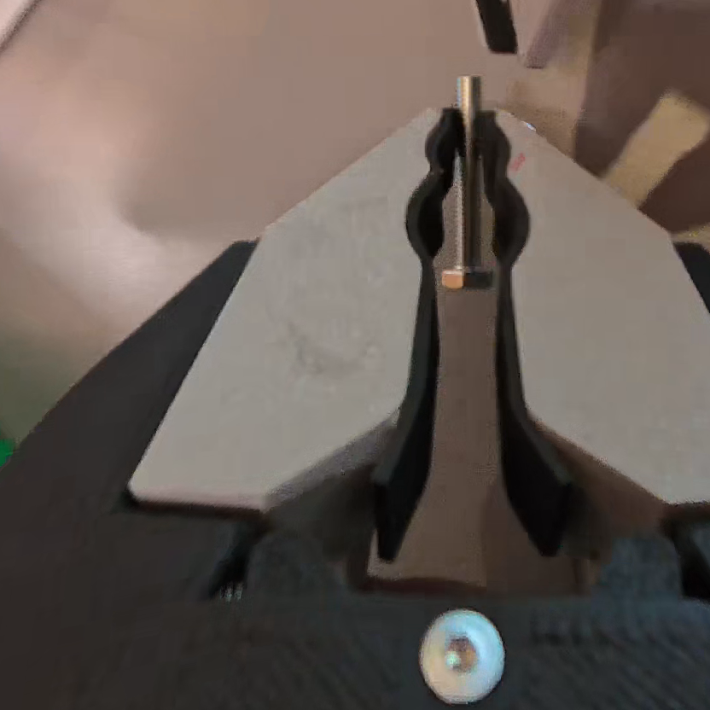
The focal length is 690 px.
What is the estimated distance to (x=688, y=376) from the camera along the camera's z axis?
0.074 metres

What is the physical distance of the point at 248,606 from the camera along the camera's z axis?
0.061 meters

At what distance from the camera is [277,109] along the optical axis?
0.233 metres

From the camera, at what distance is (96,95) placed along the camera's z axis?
12.16 inches

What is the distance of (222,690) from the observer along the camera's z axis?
0.190 ft
